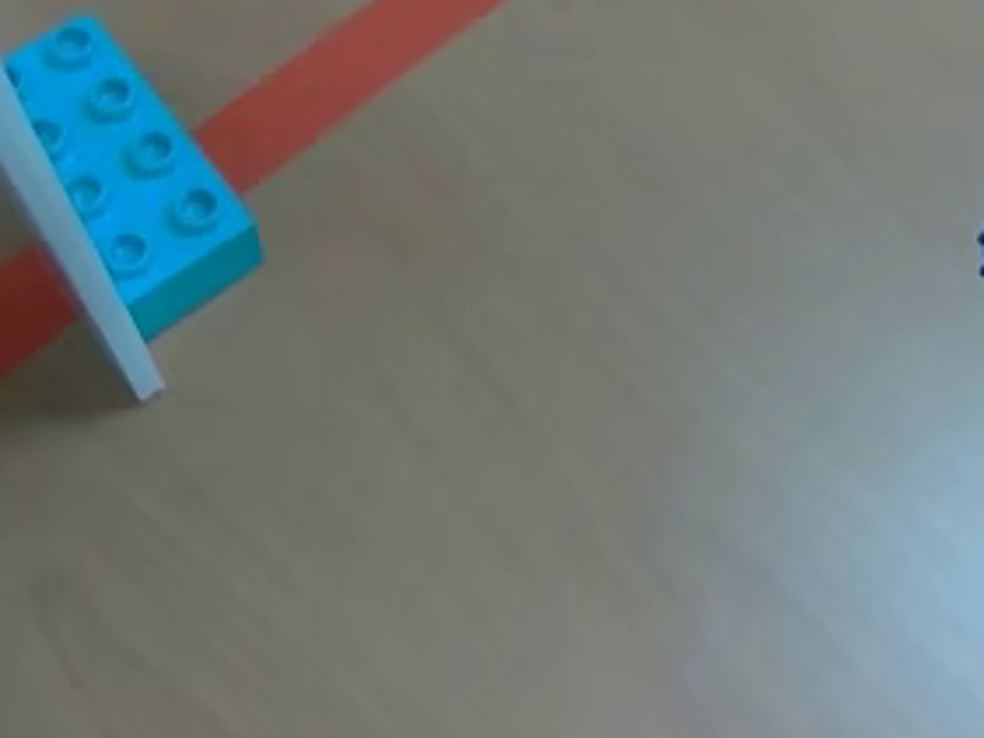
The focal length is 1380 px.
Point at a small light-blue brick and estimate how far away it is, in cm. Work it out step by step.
Pixel: (138, 155)
Opposite edges: (62, 25), (208, 300)
Apparent size = √((208 − 62)² + (300 − 25)²) = 311 px
Actual size ≈ 6.7 cm
Depth = focal length × actual size / apparent size = 1380 × 6.7 / 311 = 29.7 cm
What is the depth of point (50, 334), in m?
0.28
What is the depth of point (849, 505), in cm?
27.2
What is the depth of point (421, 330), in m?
0.29
